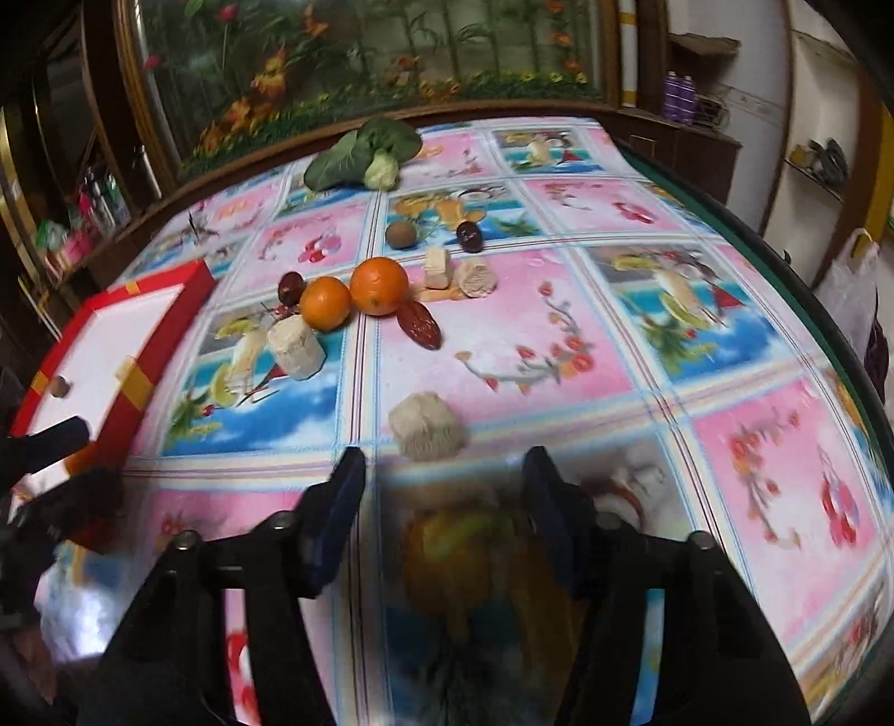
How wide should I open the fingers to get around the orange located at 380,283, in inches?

1.2 inches.

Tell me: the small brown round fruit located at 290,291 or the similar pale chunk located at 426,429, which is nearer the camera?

The similar pale chunk.

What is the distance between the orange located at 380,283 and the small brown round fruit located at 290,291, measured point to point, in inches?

2.9 inches.

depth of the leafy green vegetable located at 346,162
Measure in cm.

31.1 centimeters.

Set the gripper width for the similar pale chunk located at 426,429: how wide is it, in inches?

0.9 inches.

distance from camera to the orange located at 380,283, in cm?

16.8 centimeters.

